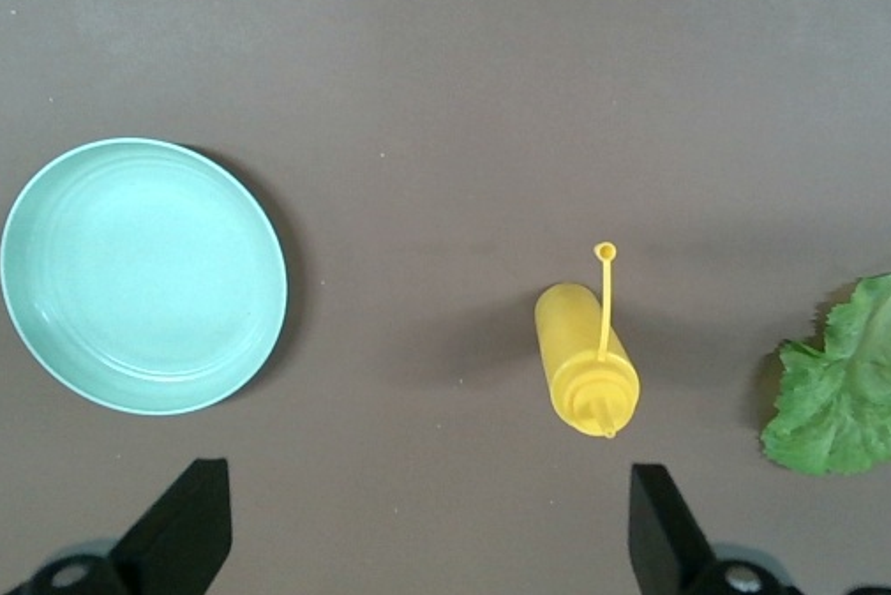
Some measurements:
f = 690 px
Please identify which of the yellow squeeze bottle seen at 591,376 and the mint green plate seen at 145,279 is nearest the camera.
the yellow squeeze bottle
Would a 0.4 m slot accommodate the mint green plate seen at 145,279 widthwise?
yes
